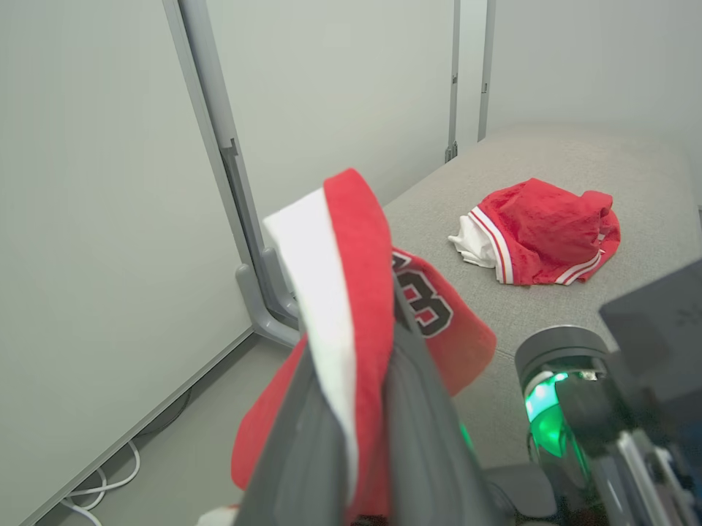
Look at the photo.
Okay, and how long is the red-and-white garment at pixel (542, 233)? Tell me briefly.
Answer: I'd put the red-and-white garment at pixel (542, 233) at 23.1 centimeters.
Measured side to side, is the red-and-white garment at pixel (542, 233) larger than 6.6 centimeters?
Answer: yes
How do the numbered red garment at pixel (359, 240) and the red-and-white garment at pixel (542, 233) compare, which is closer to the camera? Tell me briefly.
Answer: The numbered red garment is closest.
